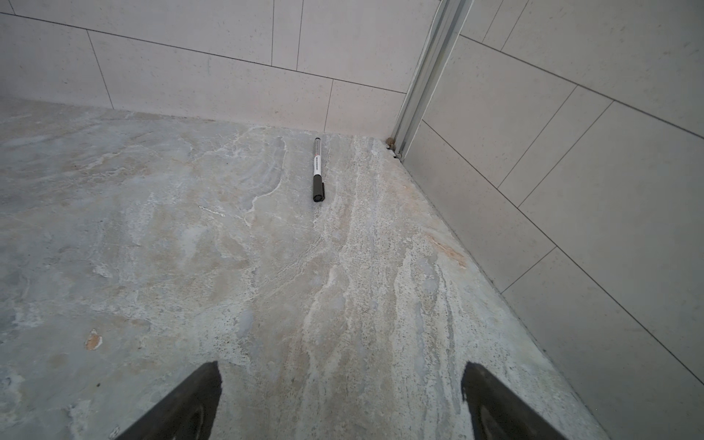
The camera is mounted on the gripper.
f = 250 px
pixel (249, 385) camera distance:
152 mm
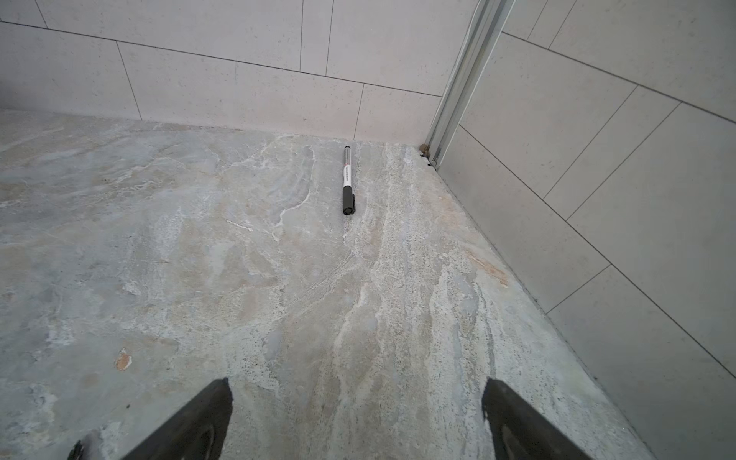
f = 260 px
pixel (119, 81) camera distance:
321 mm
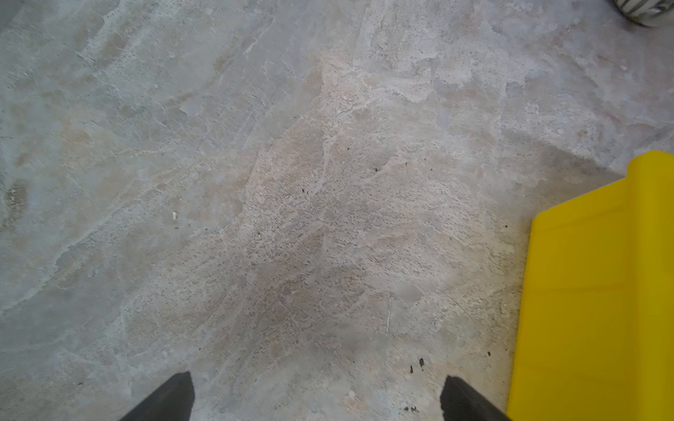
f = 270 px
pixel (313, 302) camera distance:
166 mm
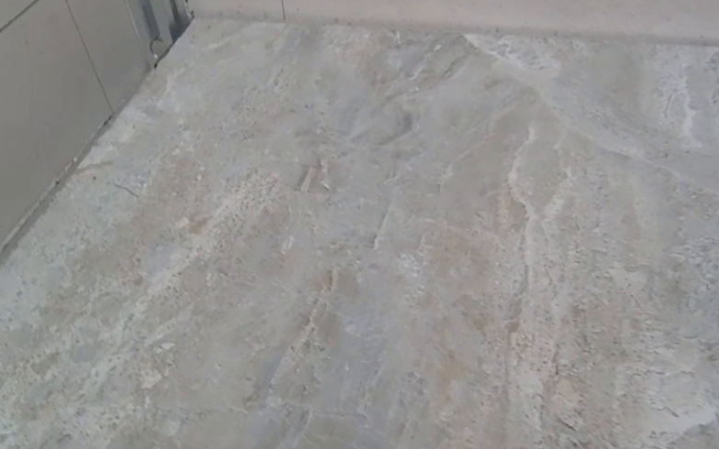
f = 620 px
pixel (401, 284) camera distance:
258 mm
